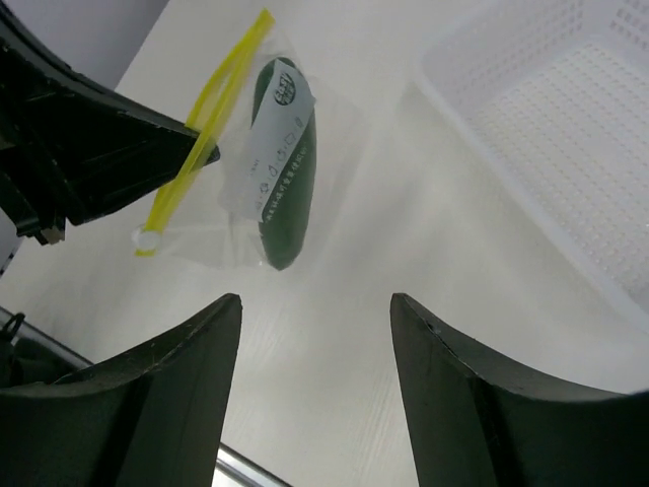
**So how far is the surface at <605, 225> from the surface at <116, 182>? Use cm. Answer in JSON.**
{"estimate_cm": 42.1}

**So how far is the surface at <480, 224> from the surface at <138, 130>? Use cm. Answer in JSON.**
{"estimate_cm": 34.5}

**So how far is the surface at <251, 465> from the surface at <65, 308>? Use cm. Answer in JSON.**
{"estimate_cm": 36.6}

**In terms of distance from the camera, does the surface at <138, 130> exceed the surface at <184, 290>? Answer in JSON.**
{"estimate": false}

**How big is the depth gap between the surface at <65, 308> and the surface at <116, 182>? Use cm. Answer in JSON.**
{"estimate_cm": 35.8}

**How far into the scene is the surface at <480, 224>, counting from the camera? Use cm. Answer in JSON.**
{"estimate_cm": 42.4}

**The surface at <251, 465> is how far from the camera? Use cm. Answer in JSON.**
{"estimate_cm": 41.0}

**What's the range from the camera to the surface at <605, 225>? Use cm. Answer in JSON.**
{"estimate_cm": 38.1}

